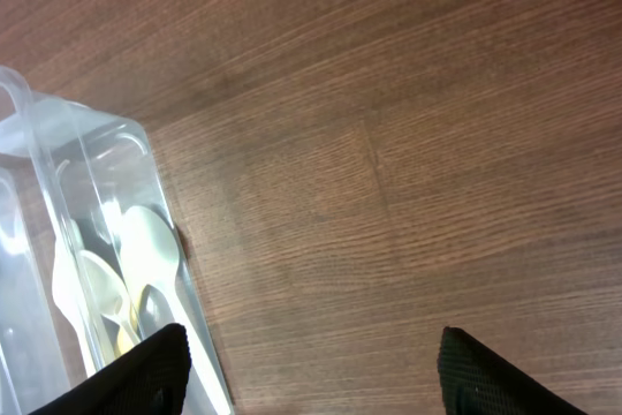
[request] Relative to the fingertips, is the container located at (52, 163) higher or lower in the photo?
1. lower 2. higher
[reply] 2. higher
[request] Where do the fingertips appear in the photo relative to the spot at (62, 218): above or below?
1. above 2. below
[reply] 2. below
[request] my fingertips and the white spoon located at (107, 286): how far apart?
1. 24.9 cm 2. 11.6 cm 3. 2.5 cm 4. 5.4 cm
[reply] 1. 24.9 cm
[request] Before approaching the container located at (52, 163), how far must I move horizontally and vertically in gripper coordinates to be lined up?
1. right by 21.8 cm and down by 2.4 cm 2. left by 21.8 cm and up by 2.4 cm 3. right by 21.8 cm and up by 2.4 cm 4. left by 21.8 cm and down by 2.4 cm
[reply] 4. left by 21.8 cm and down by 2.4 cm
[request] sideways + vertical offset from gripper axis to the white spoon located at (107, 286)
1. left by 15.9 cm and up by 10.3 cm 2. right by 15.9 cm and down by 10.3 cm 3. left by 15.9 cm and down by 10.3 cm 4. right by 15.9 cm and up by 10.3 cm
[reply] 3. left by 15.9 cm and down by 10.3 cm
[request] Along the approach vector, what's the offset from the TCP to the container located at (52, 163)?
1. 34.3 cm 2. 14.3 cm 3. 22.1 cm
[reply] 3. 22.1 cm
